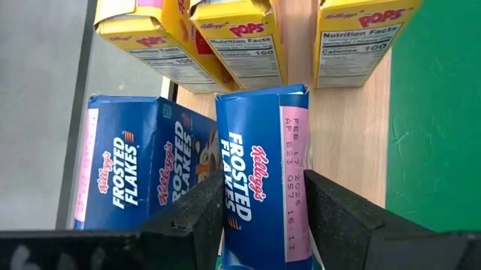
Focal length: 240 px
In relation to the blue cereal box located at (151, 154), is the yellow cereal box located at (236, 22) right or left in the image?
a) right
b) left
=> a
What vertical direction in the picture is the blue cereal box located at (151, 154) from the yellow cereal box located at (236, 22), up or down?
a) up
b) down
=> b
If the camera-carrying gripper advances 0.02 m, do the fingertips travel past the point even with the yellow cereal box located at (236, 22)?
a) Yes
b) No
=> b
